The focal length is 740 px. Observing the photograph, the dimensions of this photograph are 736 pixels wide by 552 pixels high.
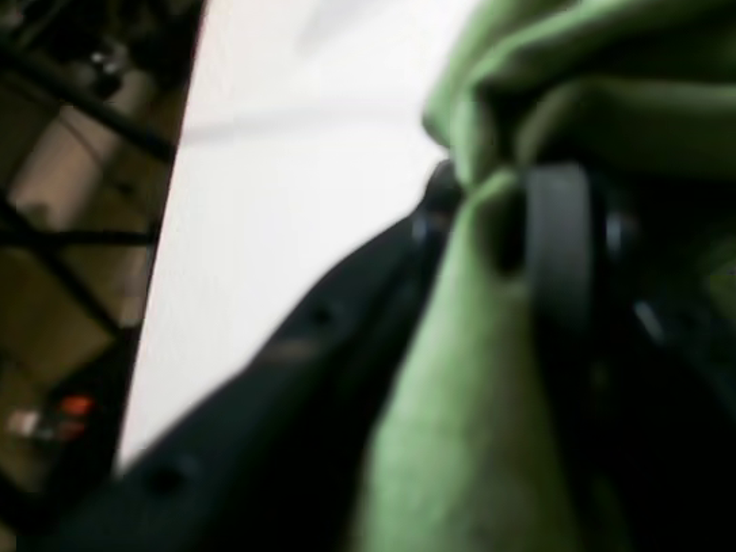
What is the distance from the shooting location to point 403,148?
408 mm

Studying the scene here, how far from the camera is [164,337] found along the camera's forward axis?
51.9cm

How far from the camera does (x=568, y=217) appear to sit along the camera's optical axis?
94 millimetres

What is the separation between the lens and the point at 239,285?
47.2 cm

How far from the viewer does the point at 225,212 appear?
54.5 centimetres

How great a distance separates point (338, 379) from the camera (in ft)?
0.265

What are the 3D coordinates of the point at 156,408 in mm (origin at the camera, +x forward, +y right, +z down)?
(482, -124, 80)

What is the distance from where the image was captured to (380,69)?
18.64 inches

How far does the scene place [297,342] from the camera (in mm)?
84

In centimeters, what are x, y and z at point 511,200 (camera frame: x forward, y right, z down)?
(10.0, 2.0, -1.1)

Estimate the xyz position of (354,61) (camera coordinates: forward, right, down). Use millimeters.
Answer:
(511, -7, -147)

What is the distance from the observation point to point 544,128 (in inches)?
4.17
